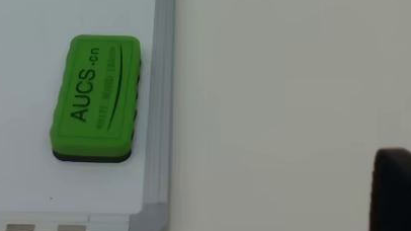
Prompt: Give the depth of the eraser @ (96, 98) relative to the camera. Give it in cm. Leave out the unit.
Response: 44.8

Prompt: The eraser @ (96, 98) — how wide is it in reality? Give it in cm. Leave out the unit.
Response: 5.8

